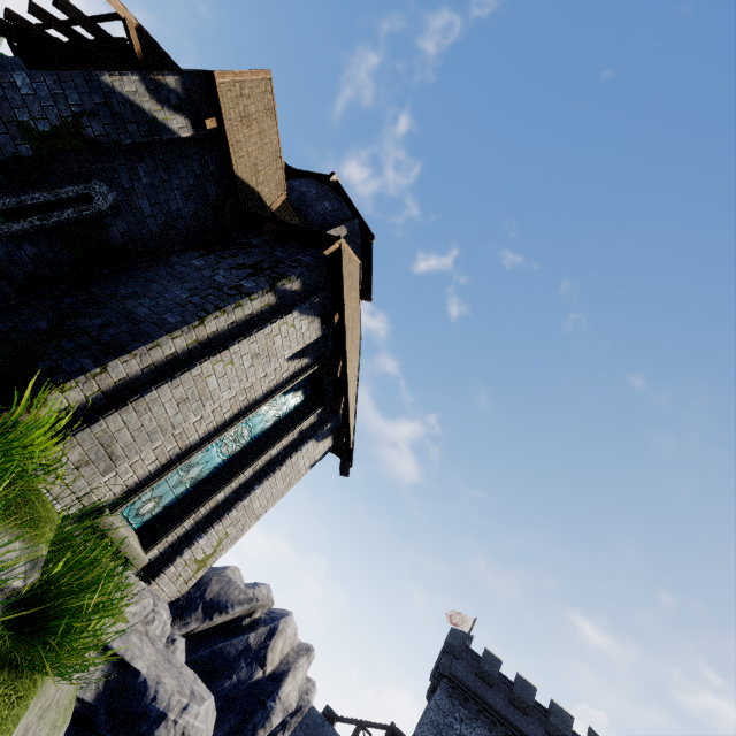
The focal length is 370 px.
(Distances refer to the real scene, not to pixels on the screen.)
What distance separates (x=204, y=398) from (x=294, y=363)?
2.34 meters

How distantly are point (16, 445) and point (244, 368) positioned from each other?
12.7 feet

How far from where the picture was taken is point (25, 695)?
273 centimetres

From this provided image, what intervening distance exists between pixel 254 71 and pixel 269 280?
5.73 metres

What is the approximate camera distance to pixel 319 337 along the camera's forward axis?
28.1 ft

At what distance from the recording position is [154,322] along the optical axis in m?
5.78

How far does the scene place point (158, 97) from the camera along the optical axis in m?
6.63

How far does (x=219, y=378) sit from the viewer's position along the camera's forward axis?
6.39 meters

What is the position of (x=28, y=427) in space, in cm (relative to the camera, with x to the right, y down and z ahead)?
(-302, 53, 327)

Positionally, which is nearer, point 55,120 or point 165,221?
point 55,120

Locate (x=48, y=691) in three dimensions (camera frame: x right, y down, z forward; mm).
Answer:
(-2691, 2730, 3104)

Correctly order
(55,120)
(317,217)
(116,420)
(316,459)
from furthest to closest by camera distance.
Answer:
(317,217) > (316,459) > (55,120) > (116,420)

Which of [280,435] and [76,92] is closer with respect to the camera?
[76,92]

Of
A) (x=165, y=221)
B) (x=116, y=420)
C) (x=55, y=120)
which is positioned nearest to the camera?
(x=116, y=420)

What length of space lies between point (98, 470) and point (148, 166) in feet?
18.7

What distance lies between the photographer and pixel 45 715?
3107 millimetres

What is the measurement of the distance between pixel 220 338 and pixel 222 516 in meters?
4.12

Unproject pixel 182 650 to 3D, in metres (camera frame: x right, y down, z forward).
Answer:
(-3.45, 5.25, 6.84)

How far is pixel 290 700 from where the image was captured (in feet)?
28.5

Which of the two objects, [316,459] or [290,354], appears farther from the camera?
[316,459]

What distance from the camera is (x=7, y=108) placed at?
17.3ft

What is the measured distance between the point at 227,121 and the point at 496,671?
3582 centimetres

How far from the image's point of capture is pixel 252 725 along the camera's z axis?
25.7 feet
